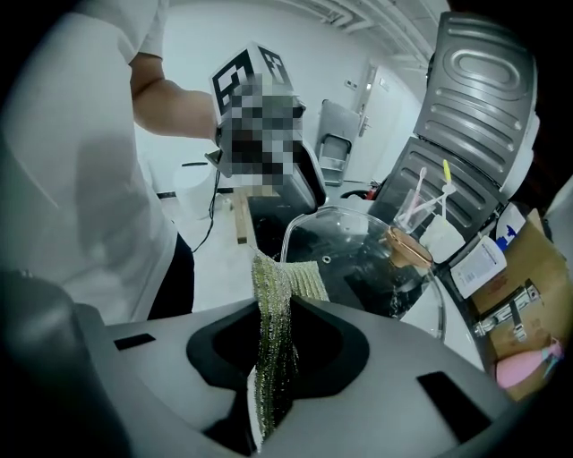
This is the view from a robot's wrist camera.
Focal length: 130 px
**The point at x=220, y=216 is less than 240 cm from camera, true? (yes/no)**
Yes

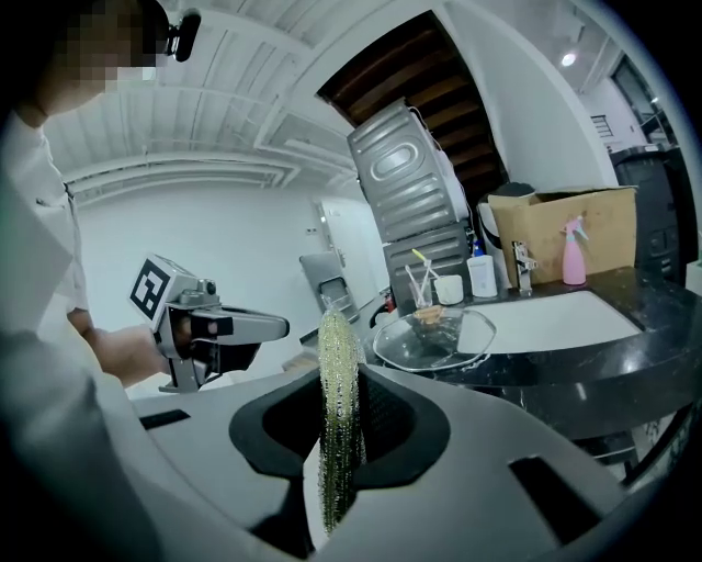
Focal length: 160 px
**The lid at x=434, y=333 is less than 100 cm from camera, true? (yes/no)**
Yes

